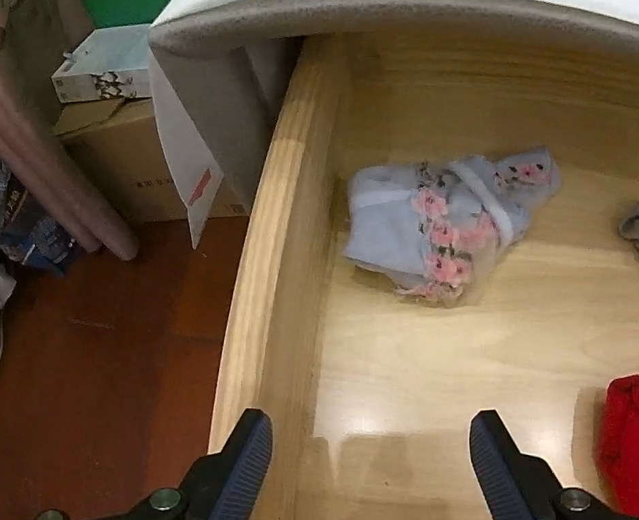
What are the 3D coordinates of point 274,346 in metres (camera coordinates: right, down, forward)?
(-0.016, 0.031, 0.147)

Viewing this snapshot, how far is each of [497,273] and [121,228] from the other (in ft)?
1.789

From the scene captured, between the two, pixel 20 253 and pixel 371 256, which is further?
pixel 20 253

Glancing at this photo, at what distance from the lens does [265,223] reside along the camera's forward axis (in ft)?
0.506

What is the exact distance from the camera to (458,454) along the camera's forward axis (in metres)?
0.172

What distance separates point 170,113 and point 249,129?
0.041 metres

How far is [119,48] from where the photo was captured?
1.603ft

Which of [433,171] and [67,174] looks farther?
[67,174]

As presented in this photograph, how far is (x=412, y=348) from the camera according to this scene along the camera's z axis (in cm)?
19.8

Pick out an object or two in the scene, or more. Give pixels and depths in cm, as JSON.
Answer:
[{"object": "wooden drawer", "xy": [302, 215], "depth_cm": 17.4}, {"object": "light floral underwear", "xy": [445, 222], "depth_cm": 18.0}]

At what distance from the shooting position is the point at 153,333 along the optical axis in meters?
0.597

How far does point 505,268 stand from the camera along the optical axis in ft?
0.680

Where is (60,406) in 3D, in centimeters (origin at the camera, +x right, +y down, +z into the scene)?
(-44.4, 22.8, 57.8)

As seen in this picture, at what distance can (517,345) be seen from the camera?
18.9 centimetres

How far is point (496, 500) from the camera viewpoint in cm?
7.9

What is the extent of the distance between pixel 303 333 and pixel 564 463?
0.141 metres

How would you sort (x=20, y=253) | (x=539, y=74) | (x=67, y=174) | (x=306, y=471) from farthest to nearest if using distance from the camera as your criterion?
(x=20, y=253)
(x=67, y=174)
(x=539, y=74)
(x=306, y=471)

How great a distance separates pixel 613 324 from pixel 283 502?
189 mm
